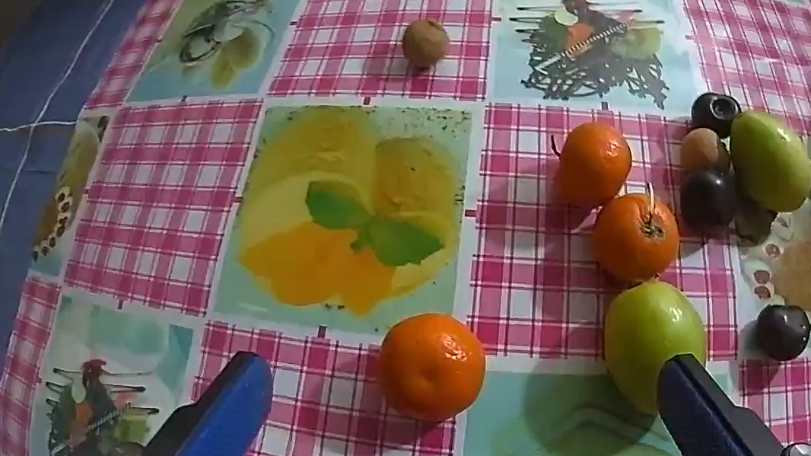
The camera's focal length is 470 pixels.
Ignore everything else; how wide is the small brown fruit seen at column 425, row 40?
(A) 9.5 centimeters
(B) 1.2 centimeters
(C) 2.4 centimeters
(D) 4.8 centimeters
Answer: (C)
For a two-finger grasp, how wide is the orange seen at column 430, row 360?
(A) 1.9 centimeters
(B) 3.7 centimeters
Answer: (B)
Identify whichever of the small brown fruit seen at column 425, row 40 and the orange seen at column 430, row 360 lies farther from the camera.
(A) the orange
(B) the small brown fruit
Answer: (B)
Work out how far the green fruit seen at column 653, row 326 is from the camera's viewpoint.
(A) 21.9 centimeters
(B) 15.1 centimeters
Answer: (B)
